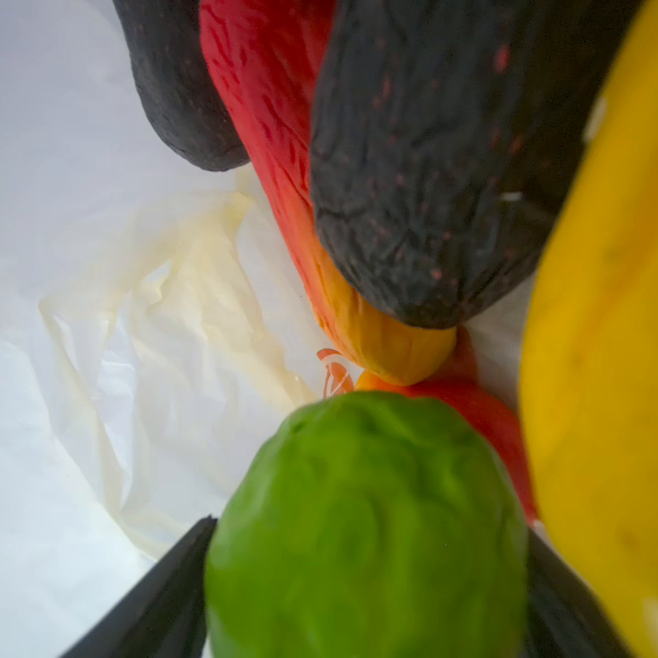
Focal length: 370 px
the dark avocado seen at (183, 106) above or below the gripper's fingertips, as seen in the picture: Above.
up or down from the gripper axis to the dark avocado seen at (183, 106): Up.
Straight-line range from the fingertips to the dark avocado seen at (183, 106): 5.5 in.
